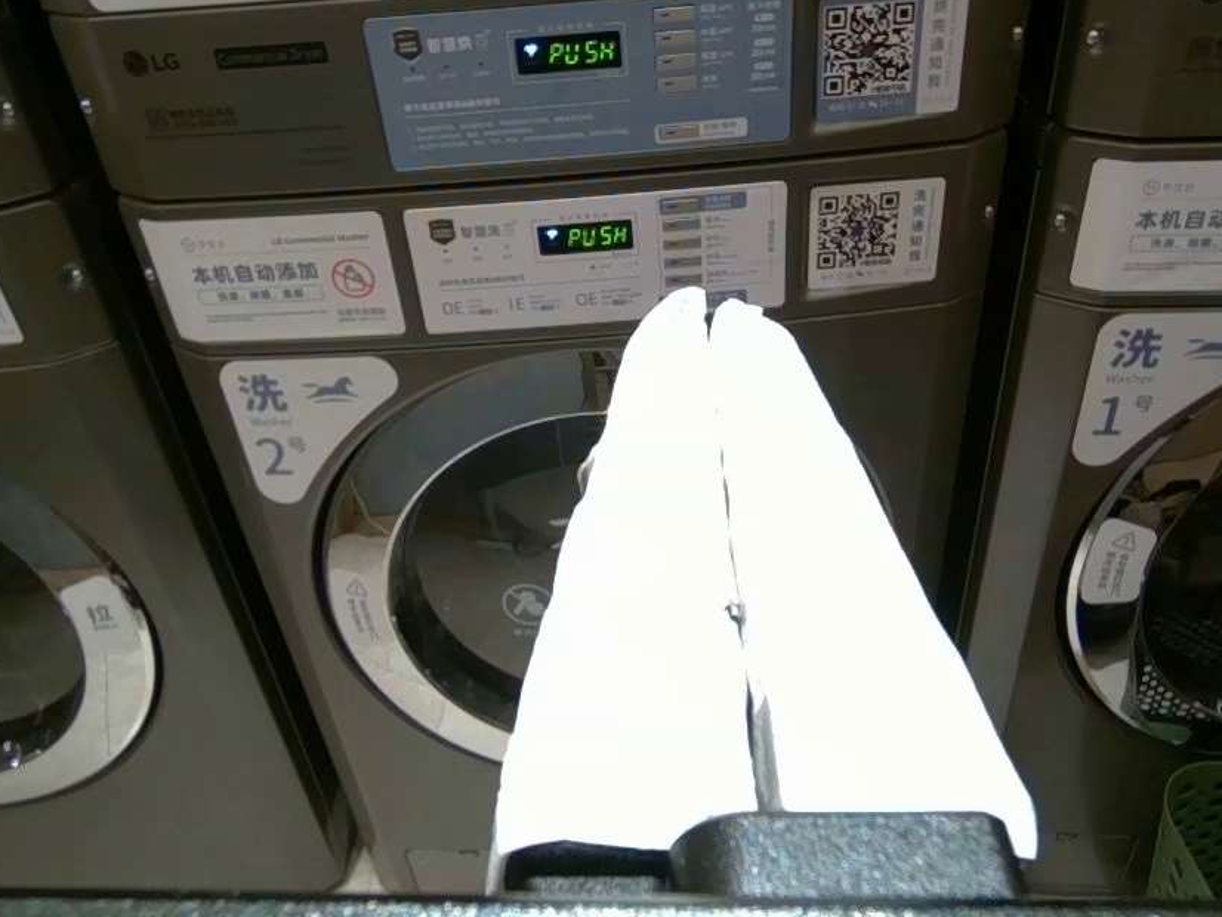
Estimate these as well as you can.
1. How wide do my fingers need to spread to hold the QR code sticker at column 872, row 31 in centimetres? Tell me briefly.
Around 6.4 centimeters, I'd say.
